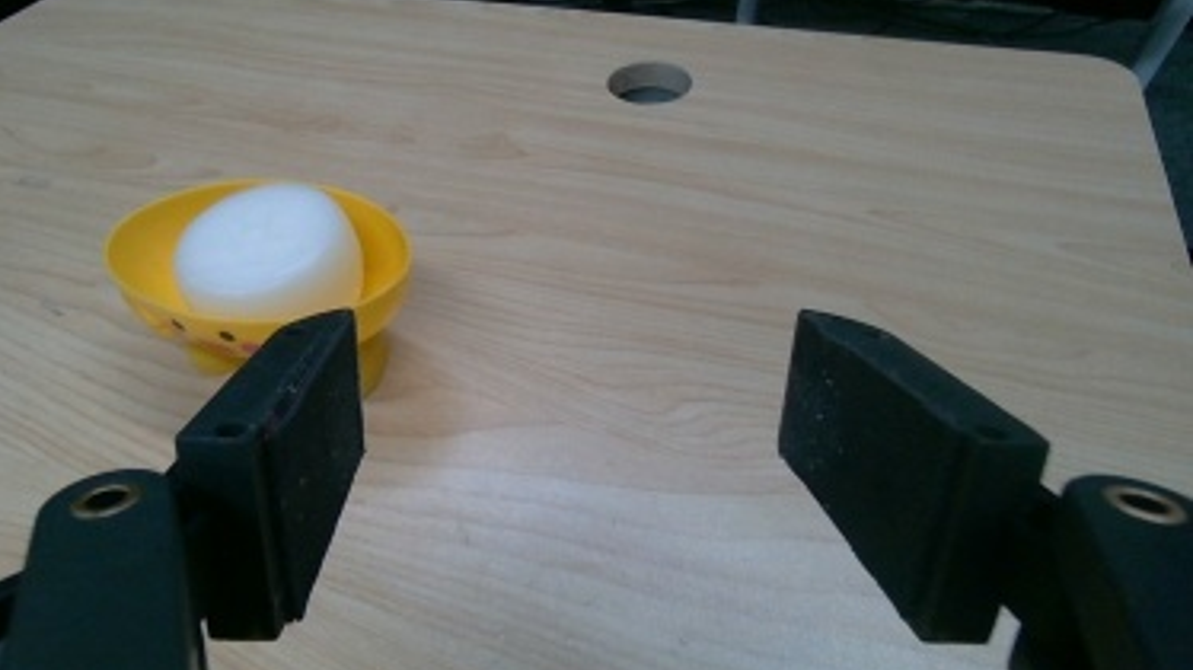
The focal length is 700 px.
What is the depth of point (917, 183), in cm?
33.3
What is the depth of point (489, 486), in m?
0.244
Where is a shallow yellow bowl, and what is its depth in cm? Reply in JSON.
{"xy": [218, 339], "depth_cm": 24.0}
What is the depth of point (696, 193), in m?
0.341
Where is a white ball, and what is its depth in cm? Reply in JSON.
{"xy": [269, 250], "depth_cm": 24.1}
